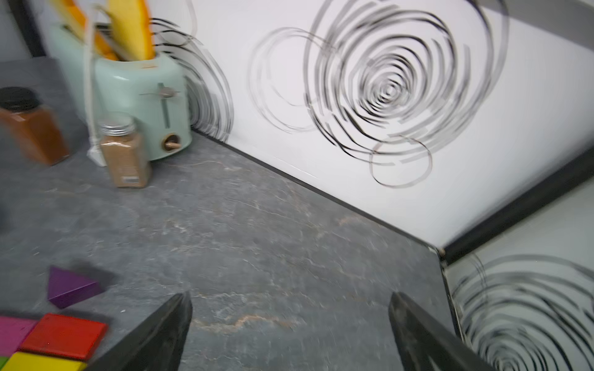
- the purple brick seen at [71, 287] side-to-side offset: Left by 25 centimeters.
- camera range to the purple brick seen at [71, 287]: 24 centimeters.
